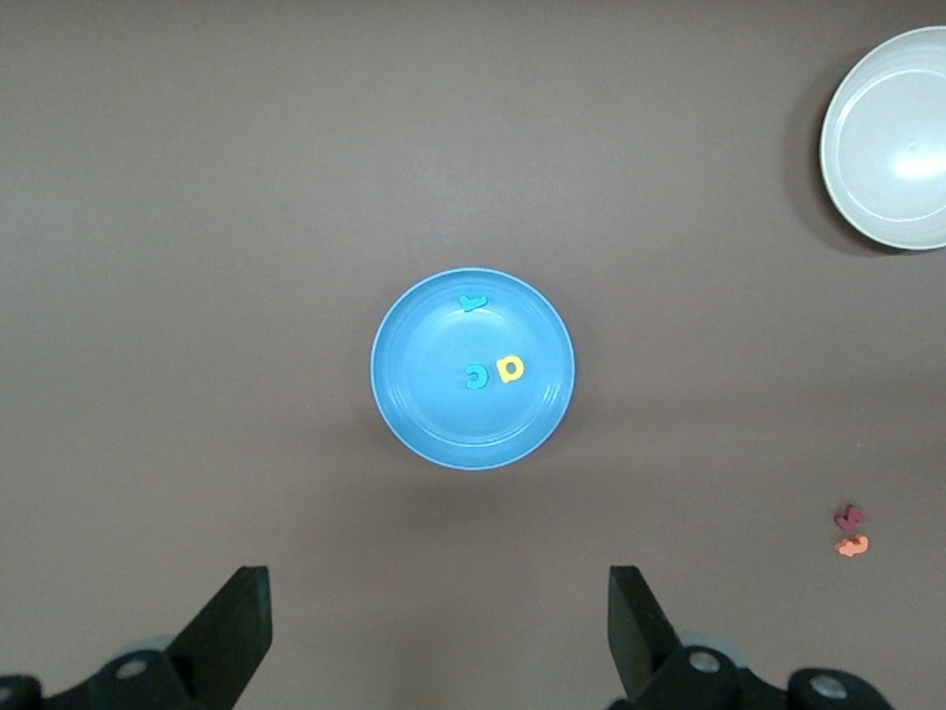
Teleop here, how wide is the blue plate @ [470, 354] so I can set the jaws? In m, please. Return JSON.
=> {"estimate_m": 0.195}
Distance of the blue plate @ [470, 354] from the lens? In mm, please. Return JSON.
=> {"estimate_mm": 570}
